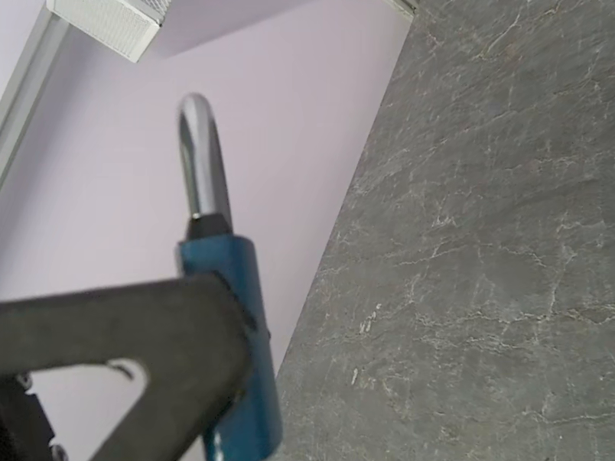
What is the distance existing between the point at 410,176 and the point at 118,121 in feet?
1.14

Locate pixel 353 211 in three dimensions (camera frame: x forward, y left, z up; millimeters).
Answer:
(639, -56, 21)

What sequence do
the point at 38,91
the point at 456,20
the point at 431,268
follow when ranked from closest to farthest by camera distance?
the point at 431,268
the point at 38,91
the point at 456,20

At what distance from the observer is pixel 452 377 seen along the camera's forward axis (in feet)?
1.27

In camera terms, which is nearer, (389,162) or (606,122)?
(606,122)

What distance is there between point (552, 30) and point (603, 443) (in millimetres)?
324

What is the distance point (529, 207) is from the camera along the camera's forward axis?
15.39 inches

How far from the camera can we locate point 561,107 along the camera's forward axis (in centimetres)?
40.7

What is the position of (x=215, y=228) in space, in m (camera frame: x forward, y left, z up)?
(0.086, 0.015, 0.000)

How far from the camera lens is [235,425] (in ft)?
0.26

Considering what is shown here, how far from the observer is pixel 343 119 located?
28.93 inches

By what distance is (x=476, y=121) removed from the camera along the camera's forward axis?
49.6cm

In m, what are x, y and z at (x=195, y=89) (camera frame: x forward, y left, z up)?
(0.657, 0.140, 0.163)

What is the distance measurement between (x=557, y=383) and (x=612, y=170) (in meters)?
0.14

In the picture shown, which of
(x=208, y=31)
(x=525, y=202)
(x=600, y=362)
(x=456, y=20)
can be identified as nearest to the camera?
(x=600, y=362)

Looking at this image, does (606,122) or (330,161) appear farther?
(330,161)

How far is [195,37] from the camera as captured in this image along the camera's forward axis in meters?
0.66

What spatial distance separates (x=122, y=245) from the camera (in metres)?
0.62

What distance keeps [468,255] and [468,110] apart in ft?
0.51

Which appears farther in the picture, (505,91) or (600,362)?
(505,91)

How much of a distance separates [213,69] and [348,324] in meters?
0.35

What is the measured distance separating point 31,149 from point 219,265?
1.936 ft

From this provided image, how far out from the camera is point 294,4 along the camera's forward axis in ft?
2.33
